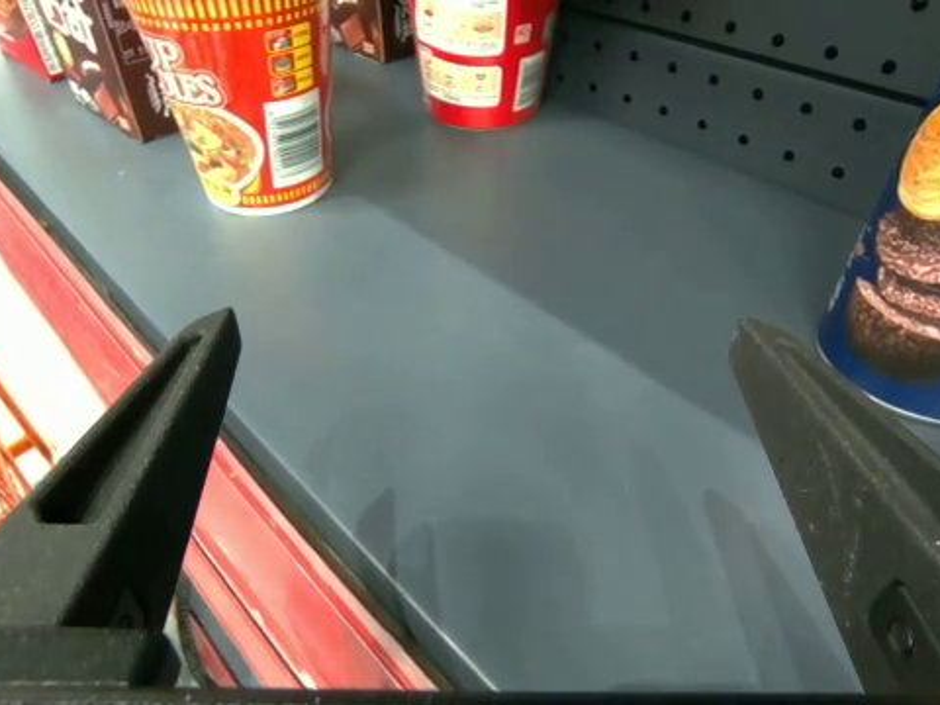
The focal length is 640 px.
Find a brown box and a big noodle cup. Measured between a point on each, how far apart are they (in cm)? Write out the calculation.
Brown box: at (96, 38), depth ≈ 31.8 cm
Big noodle cup: at (482, 38), depth ≈ 35.8 cm
Offset across the image ≈ 19.7 cm
Depth offset = 35.8 − 31.8 = 4.0 cm
Straight-line distance = √(offset across the image² + depth offset²) = √(19.7² + 4.0²) = 20.1 cm
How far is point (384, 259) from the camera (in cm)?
26.8
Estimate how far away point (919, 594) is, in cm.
7.3
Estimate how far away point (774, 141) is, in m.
0.336
